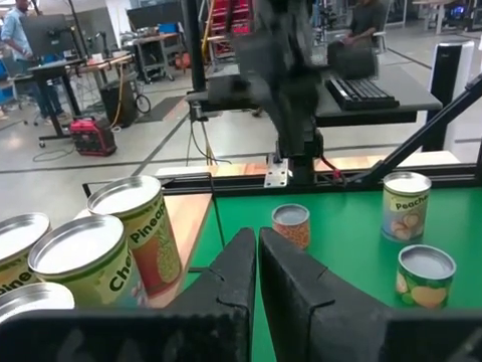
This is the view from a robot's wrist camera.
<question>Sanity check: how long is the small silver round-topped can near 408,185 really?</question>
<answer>~0.114m</answer>
